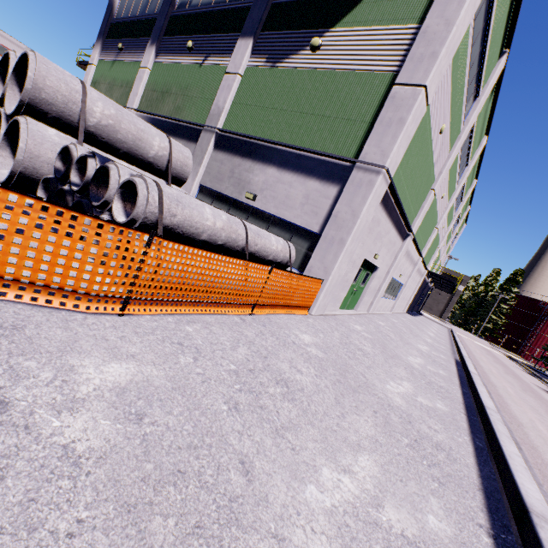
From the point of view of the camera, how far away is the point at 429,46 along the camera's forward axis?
316 inches

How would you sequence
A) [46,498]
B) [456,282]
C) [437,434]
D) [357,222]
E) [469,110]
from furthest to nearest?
1. [456,282]
2. [469,110]
3. [357,222]
4. [437,434]
5. [46,498]

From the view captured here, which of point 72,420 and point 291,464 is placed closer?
point 72,420

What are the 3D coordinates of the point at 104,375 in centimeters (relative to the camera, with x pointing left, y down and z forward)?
(167, 100, 271)

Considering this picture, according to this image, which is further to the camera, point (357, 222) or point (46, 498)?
point (357, 222)

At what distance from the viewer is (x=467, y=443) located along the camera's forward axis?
18.6 feet

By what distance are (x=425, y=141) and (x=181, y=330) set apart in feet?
38.1

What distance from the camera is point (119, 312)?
12.3 ft

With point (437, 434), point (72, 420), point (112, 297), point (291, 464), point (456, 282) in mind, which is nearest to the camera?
point (72, 420)

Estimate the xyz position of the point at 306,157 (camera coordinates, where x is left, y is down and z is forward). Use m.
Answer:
(-1.17, -4.28, 10.02)

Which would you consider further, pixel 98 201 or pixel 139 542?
pixel 98 201

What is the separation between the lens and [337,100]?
31.6 feet

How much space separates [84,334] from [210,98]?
13.7m

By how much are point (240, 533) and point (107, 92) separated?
991 inches

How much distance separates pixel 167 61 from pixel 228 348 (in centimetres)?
1823

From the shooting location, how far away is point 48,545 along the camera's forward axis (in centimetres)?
161

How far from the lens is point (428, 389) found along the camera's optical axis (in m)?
8.13

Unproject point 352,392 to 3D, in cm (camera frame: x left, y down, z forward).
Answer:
(-157, 238, 550)

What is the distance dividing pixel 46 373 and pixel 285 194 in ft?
29.9

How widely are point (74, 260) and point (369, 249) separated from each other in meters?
10.2

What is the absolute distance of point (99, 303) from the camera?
3578 mm

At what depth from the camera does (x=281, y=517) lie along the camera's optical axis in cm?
242

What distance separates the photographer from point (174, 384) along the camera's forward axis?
3.05 m
